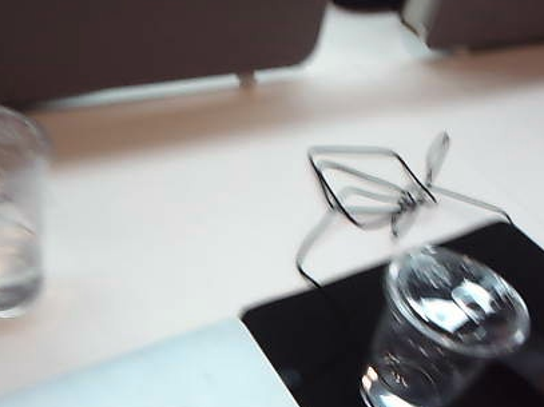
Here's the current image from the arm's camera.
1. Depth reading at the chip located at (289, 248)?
not in view
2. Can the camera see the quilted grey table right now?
no
